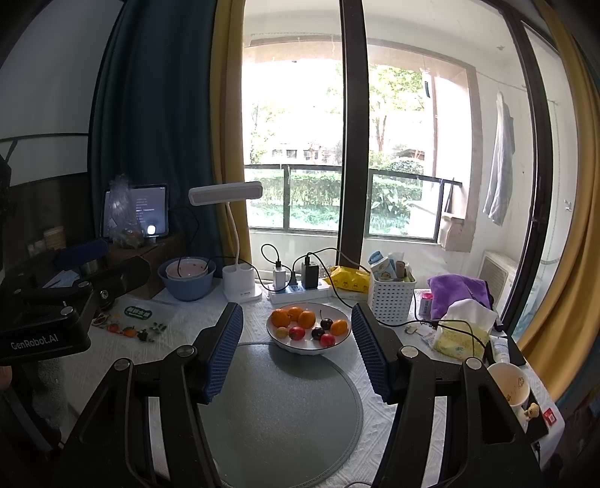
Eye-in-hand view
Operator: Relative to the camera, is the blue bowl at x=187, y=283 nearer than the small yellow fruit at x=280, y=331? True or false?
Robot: false
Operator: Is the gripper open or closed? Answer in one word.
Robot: Open
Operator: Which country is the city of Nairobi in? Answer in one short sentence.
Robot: Nairobi is in Kenya.
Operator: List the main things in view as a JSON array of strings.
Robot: ["bowl of fruit", "round grey mat", "desk lamp", "white basket", "blue bowl", "power strip", "purple cloth", "cup", "tablet screen", "curtains", "window"]
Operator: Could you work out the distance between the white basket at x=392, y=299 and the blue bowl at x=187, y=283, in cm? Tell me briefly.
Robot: It comes to 48.5 centimeters.
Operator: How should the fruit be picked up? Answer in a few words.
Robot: Gently, without squeezing too hard.
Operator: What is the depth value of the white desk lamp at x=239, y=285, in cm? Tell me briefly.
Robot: 61.9 centimeters.
